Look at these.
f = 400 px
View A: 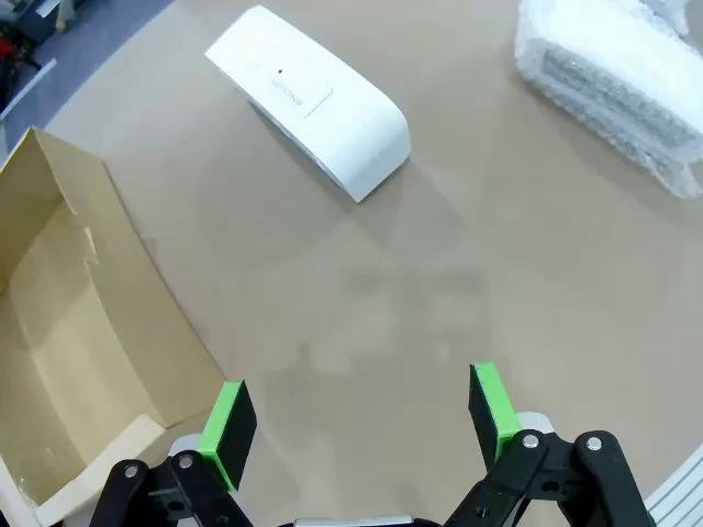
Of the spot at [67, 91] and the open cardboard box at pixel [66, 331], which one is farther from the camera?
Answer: spot at [67, 91]
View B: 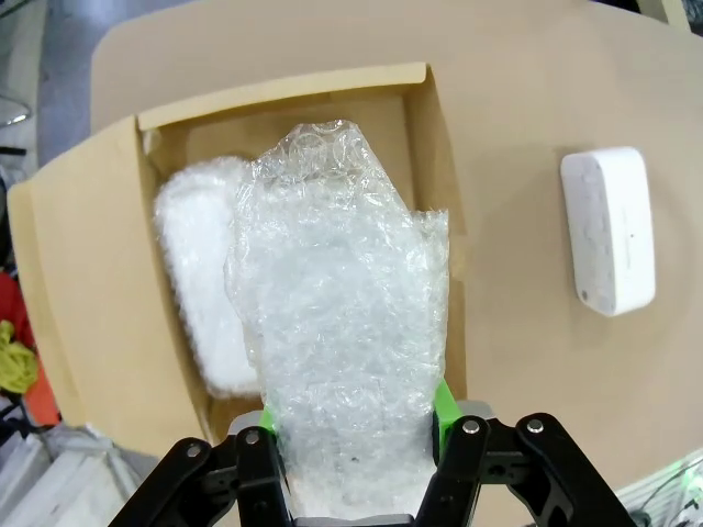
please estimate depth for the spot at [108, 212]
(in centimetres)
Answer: 22.5
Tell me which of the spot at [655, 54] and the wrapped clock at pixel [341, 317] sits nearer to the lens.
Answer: wrapped clock at pixel [341, 317]
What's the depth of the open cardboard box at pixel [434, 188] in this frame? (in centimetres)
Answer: 26.0
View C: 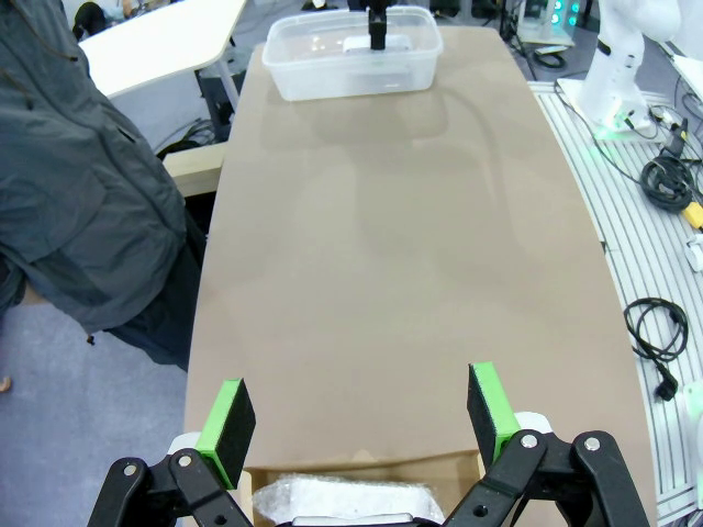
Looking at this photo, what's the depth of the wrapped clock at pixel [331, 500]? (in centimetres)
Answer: 33.1
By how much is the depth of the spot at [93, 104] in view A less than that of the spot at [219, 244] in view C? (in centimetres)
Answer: 27.2
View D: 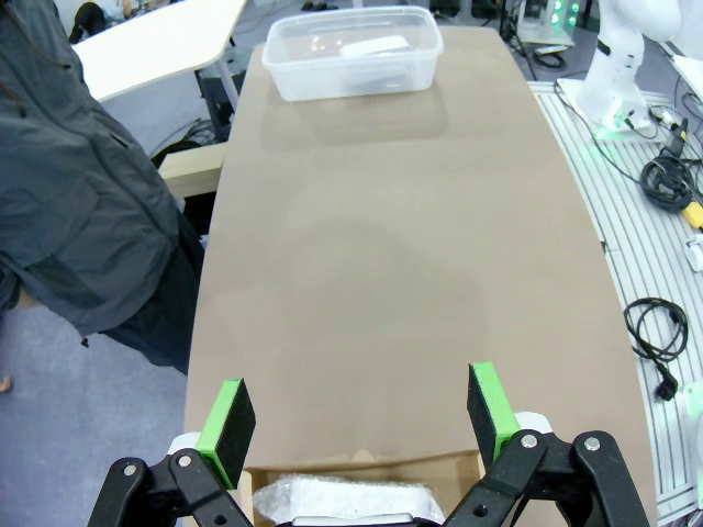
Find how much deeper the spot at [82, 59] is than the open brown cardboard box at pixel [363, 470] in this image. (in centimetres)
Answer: 64.0
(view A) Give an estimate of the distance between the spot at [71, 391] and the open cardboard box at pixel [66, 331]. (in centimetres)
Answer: 5.4
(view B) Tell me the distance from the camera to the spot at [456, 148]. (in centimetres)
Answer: 30.9
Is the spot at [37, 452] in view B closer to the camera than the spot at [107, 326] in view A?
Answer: No
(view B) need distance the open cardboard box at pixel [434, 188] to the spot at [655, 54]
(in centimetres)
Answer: 32.9
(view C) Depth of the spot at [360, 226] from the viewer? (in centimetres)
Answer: 57.2
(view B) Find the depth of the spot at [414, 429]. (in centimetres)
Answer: 11.7
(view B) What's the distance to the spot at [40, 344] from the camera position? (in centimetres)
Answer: 28.2
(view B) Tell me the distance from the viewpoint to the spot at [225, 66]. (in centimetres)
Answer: 28.4
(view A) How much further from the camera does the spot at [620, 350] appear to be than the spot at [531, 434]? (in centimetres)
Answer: 12.8
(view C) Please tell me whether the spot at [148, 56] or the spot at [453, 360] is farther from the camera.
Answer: spot at [148, 56]
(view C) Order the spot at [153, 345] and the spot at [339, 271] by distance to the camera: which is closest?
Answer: spot at [339, 271]
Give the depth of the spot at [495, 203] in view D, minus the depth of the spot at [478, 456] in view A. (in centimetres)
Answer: 34.5
